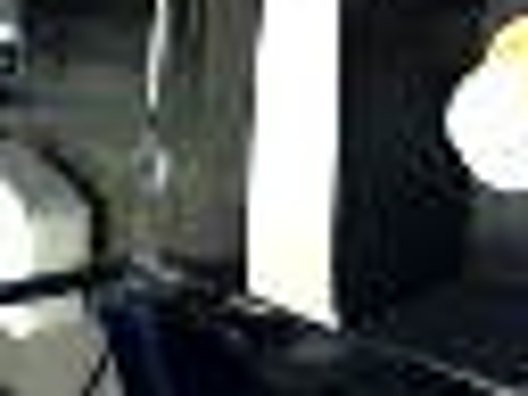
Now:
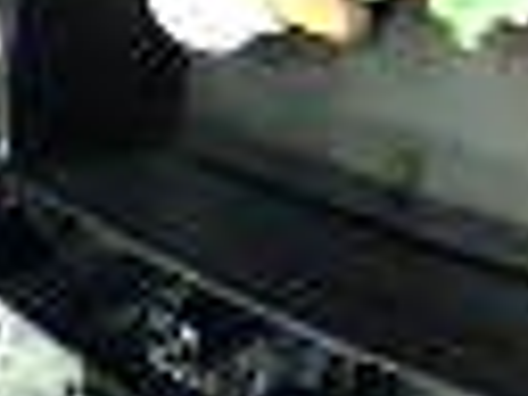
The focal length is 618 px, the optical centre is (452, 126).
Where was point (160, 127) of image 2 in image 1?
[451, 259]
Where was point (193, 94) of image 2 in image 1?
[478, 223]
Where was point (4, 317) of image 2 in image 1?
out of view
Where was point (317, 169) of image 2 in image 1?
out of view
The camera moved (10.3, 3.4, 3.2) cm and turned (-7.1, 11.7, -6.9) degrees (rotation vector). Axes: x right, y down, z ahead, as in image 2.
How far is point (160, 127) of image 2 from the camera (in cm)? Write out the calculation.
Same point in image 1: (451, 259)
Lens distortion: too large to triangulate
Depth ≈ 40.3 cm
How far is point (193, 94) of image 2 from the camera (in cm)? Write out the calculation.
Same point in image 1: (478, 223)
Lens distortion: too large to triangulate
Depth ≈ 41.2 cm
